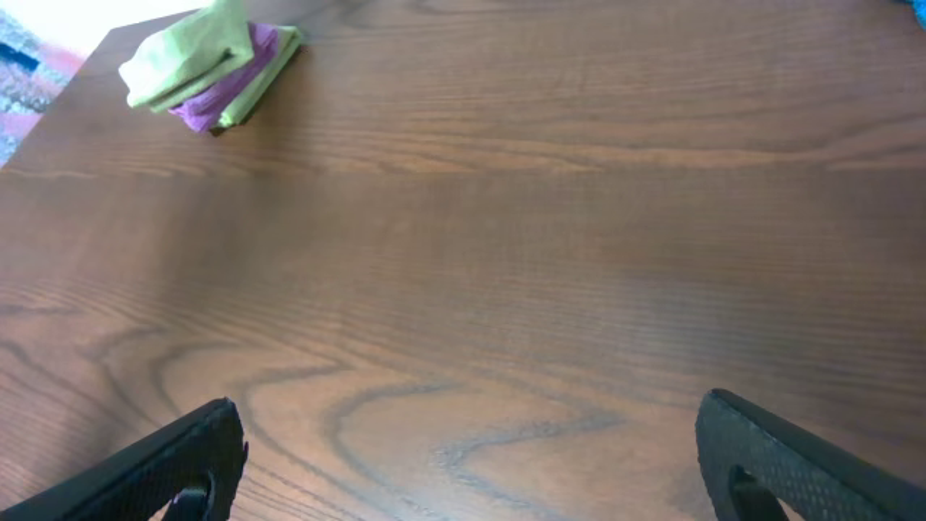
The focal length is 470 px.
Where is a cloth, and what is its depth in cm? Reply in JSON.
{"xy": [191, 52], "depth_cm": 53.1}
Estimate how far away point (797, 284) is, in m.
0.272
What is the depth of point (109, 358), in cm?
45.8
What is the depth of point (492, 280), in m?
0.346
